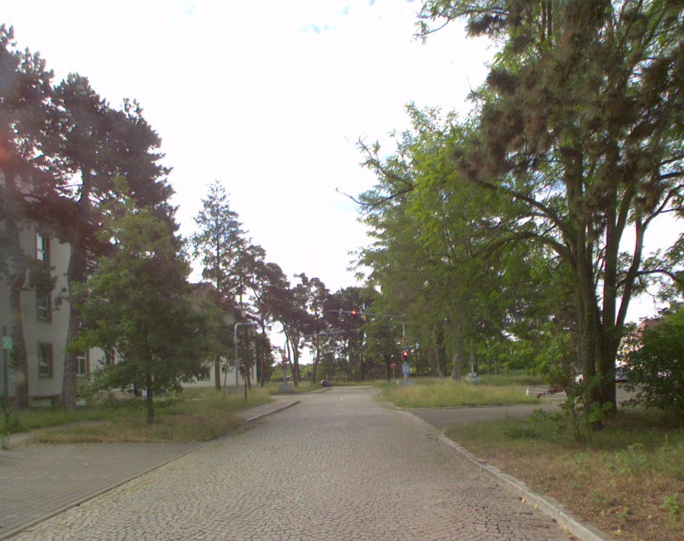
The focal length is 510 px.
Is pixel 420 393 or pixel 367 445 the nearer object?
pixel 367 445

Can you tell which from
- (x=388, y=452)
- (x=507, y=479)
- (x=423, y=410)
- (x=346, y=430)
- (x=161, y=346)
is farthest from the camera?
(x=423, y=410)

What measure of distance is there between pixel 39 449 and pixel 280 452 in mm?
6815

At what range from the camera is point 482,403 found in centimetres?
2302

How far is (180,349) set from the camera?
15814mm

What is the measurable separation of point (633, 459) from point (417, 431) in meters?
8.46

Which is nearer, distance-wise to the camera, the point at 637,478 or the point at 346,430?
the point at 637,478

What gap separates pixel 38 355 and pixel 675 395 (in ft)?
106

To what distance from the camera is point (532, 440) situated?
913cm

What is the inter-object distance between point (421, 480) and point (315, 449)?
12.7 ft

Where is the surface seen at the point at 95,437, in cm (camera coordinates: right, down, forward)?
(-692, 460, 1373)

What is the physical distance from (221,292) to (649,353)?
180ft

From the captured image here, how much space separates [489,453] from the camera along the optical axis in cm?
850

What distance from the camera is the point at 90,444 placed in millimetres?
13288

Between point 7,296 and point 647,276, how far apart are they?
86.1 feet

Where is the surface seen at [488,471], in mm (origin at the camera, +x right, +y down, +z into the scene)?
(2280, 3050, 7466)

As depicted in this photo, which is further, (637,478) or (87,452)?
(87,452)

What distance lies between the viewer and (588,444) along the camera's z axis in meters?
8.52

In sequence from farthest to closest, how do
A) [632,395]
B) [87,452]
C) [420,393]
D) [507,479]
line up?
[420,393] → [87,452] → [632,395] → [507,479]

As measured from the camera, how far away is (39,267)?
22.4 meters

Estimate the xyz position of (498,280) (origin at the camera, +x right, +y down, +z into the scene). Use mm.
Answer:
(3951, 309, 13065)

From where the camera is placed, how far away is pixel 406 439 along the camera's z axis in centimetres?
1202

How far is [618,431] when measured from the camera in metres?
9.94
